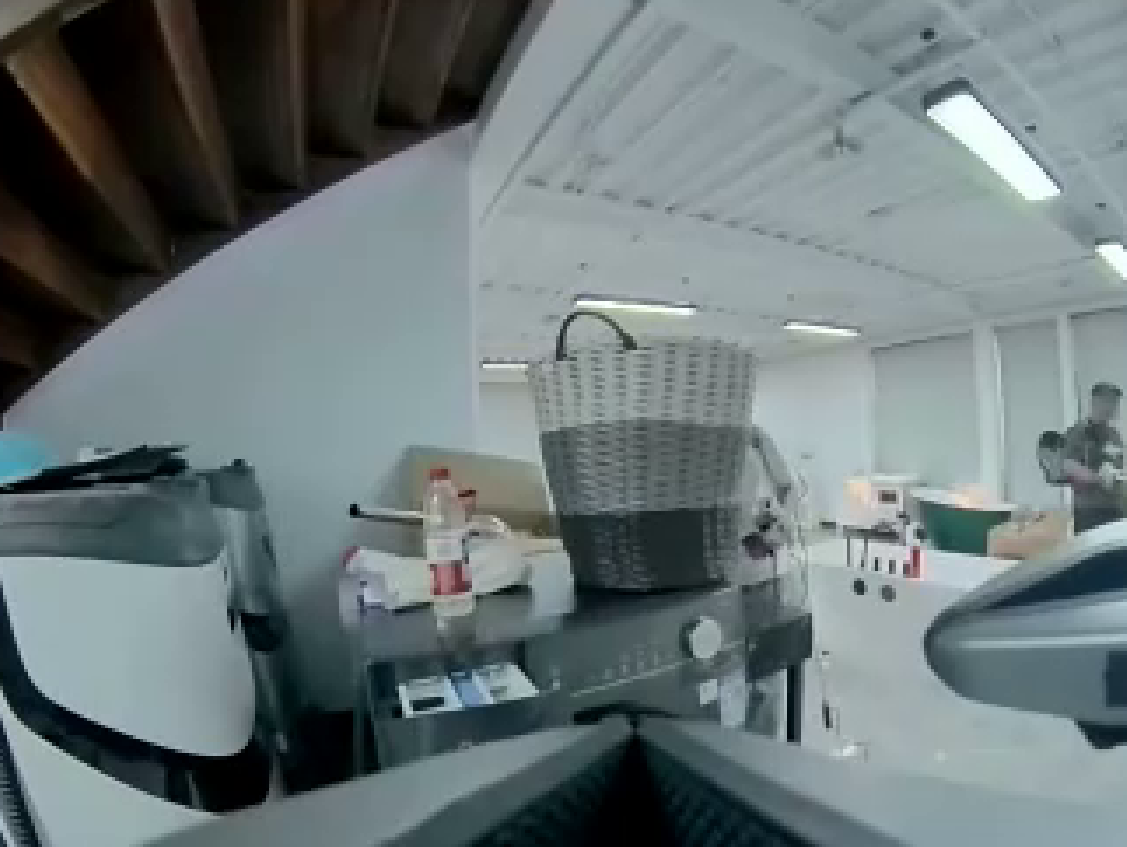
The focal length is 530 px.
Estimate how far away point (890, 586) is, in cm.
271.7
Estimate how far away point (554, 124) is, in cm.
189.5
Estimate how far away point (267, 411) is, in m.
1.69
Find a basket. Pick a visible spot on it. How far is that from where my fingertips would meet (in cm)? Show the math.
Where the fingertips would meet: pixel (660, 697), depth ~ 11.0 cm
Basket: pixel (645, 428), depth ~ 83.0 cm
Ahead = object depth - fingertip depth = 83.0 - 11.0 = 72.0 cm
Right of the fingertips ~ 2.5 cm
Down from the fingertips ~ -9.6 cm
Total distance = sqrt(ahead**2 + right**2 + down**2) = sqrt(72.0**2 + 2.5**2 + (-9.6)**2) = 72.7 cm
